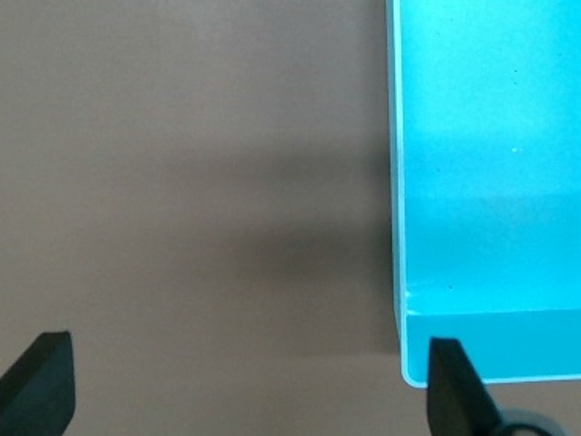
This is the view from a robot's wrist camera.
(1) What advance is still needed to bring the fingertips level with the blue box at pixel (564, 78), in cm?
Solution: 36.4cm
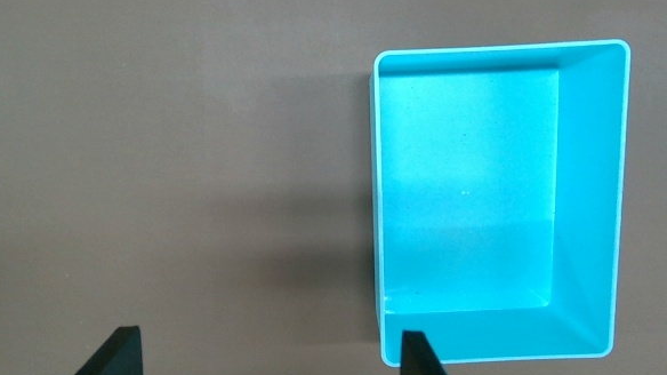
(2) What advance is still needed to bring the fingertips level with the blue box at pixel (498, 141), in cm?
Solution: 36.4cm
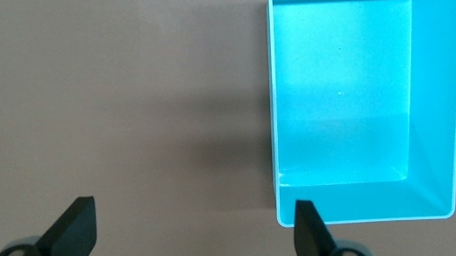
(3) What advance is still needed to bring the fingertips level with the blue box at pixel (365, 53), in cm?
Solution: 36.4cm
